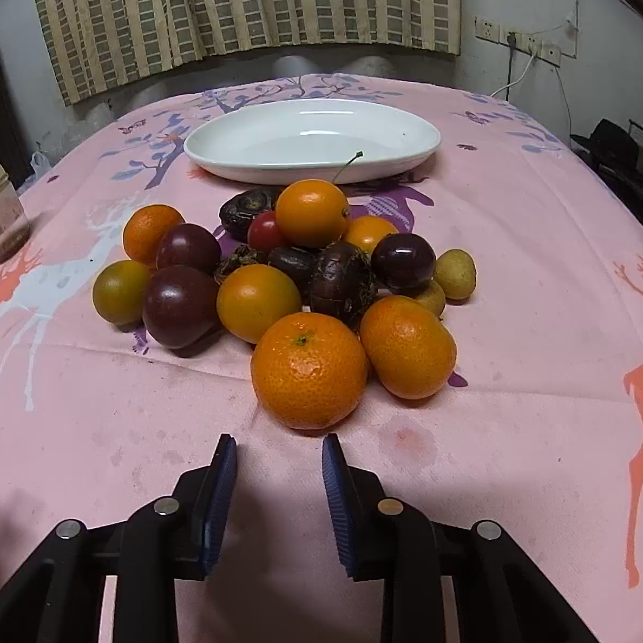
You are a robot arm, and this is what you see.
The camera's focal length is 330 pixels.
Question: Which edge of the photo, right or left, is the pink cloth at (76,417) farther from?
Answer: Right

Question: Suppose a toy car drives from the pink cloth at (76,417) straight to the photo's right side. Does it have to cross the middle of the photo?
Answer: Yes

